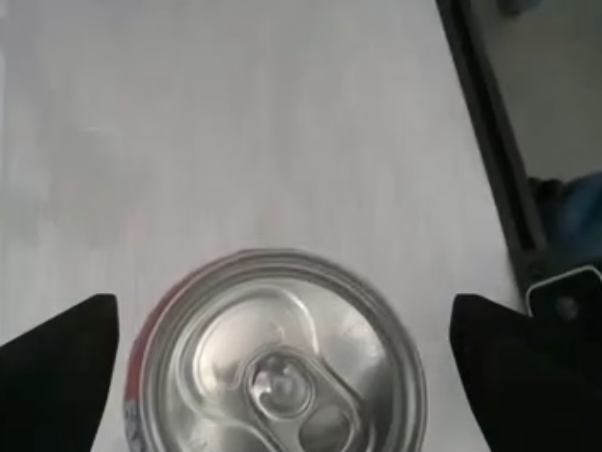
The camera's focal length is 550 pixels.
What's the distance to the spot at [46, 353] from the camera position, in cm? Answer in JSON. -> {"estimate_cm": 7.3}
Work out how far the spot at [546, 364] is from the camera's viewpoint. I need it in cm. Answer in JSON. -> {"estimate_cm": 8.3}
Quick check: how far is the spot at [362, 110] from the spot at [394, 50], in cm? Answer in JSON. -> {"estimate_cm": 4.1}
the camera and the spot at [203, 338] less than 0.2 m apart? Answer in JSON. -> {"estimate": true}
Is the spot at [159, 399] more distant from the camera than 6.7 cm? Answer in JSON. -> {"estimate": true}
